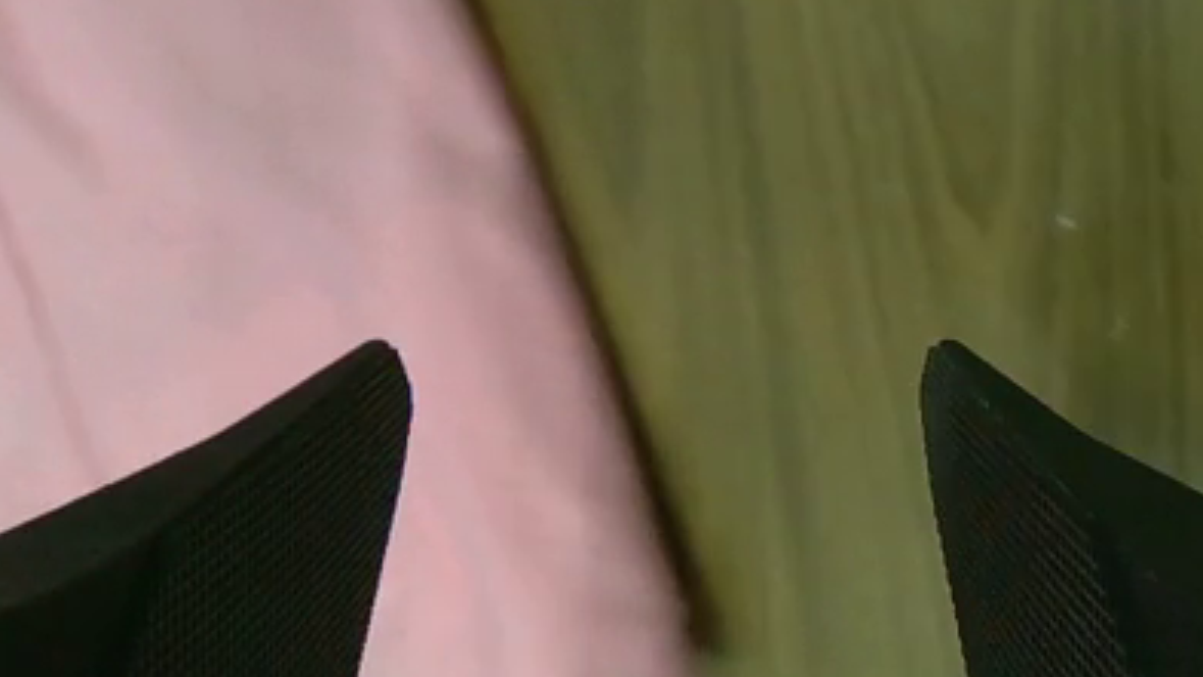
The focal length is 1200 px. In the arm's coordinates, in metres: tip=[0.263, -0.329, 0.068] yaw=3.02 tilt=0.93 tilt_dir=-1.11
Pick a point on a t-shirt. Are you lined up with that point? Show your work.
T-shirt: pixel (185, 173)
Where the gripper would land if lowered straight down: (855, 285)
Offset right in the picture ≈ -0.175 m
Offset up in the picture ≈ 0.008 m
Picture right, in the arm's axes = (cos(yaw), sin(yaw)) = (cos(3.02), sin(3.02)) = (-0.993, 0.121)
Picture up, in the arm's axes = (-sin(yaw), cos(yaw)) = (-0.121, -0.993)
Move = offset right × picture right + offset up × picture up = -0.175 × (-0.993, 0.121) + 0.008 × (-0.121, -0.993) = (0.173, -0.029) m
Target = tip + move = (0.263, -0.329) + (0.173, -0.029) = (0.436, -0.358) m
Distance to move = √(0.173² + (-0.029)²) = 0.175 m
Lined up (within 0.02 m)? 0.175 ≥ 0.02, so no
